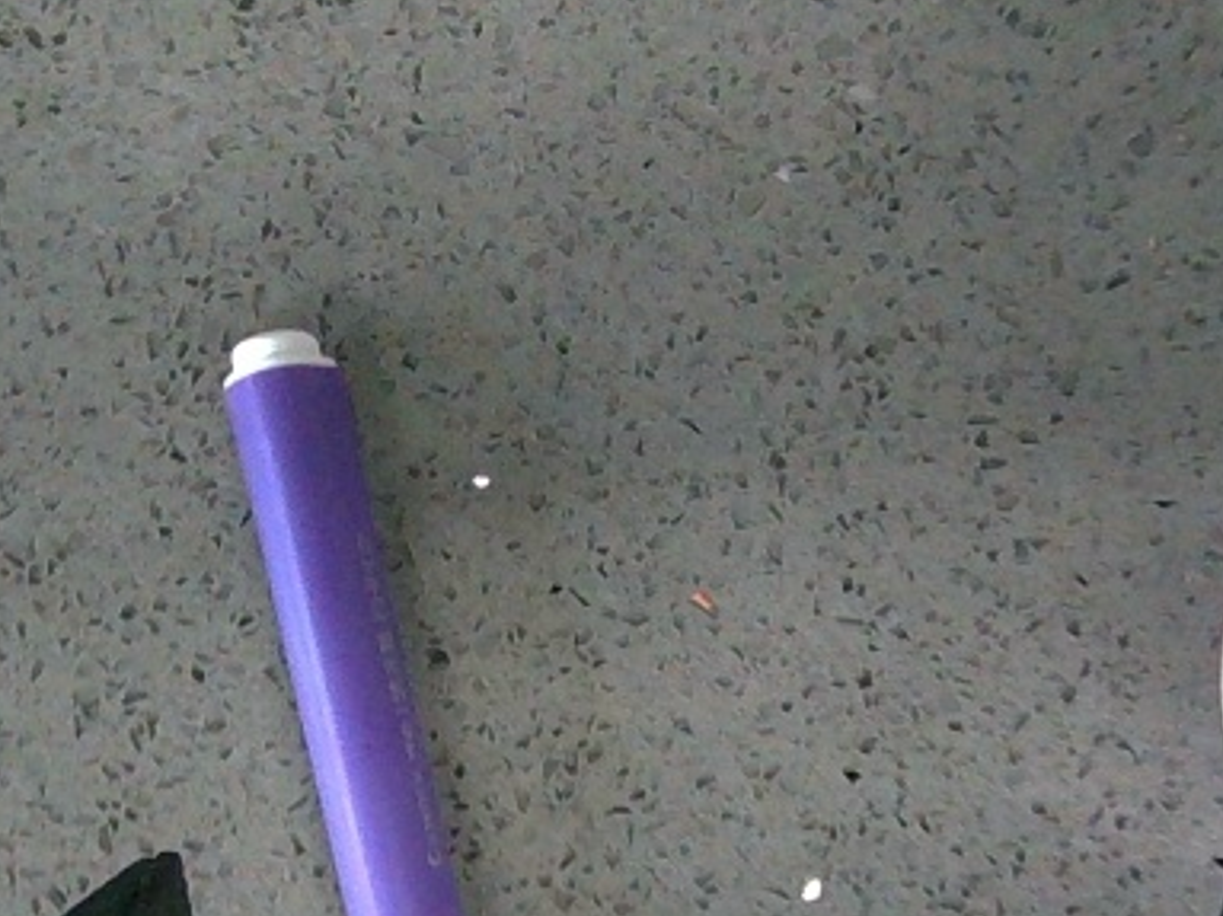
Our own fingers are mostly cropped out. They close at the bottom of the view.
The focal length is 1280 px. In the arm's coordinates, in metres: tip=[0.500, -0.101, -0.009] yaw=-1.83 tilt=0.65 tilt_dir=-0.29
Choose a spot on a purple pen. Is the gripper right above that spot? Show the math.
Purple pen: pixel (282, 390)
Where the gripper would land: (613, 859)
Error right in the image ≈ -0.046 m
Error up in the image ≈ 0.061 m
Image right, in the arm's axes = (cos(yaw), sin(yaw)) = (cos(-1.83), sin(-1.83)) = (-0.256, -0.967)
Image up, in the arm's axes = (-sin(yaw), cos(yaw)) = (0.967, -0.256)
Move = error right · image right + error up · image up = -0.046 · (-0.256, -0.967) + 0.061 · (0.967, -0.256) = (0.071, 0.029) m
New position = tip + move = (0.500, -0.101) + (0.071, 0.029) = (0.571, -0.072) m
Length of the move = √(0.071² + 0.029²) = 0.077 m
Lined up (within 0.02 m)? 0.077 ≥ 0.02, so no
